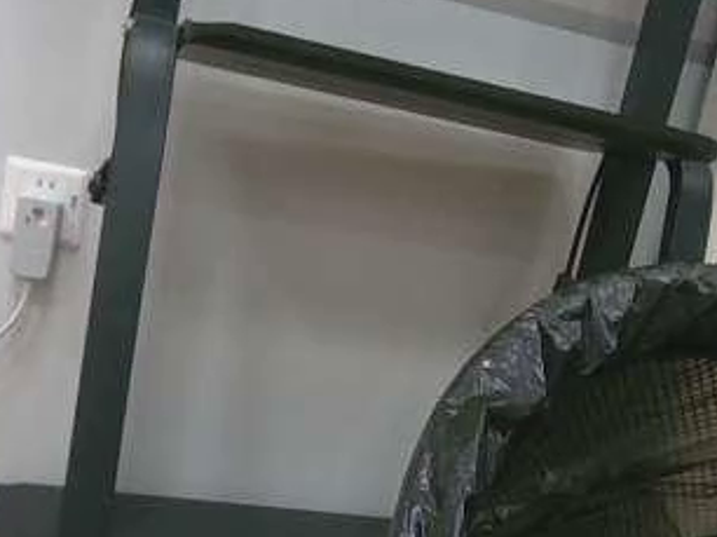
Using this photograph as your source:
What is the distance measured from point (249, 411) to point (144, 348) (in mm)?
146

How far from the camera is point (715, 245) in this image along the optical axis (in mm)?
1025

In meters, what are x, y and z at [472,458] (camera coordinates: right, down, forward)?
(0.024, 0.041, 0.196)

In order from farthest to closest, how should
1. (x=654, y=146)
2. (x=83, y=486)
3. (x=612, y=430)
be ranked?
(x=654, y=146) > (x=83, y=486) > (x=612, y=430)

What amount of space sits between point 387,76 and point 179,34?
0.175m

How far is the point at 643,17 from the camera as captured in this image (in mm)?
1108

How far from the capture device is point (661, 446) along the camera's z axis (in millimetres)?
258

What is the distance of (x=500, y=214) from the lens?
1114mm

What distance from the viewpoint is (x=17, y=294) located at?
101.5 cm

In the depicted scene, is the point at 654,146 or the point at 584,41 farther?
the point at 584,41

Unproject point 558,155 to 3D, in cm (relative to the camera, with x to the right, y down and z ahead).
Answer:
(23.7, -13.1, 111.8)

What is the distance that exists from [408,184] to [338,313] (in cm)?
17.1

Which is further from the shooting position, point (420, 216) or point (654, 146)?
point (420, 216)

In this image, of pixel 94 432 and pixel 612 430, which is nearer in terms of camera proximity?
pixel 612 430

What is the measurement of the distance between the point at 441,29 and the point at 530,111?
30.4cm

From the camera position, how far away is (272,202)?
105.7 cm

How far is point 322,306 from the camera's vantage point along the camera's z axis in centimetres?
109.0

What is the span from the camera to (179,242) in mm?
1044

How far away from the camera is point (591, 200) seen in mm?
1039

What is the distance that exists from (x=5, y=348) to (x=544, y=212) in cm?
64.7

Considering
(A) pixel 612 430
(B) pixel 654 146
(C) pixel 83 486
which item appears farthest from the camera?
(B) pixel 654 146

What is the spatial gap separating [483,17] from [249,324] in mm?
437

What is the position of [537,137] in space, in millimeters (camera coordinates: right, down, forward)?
(187, -135, 989)
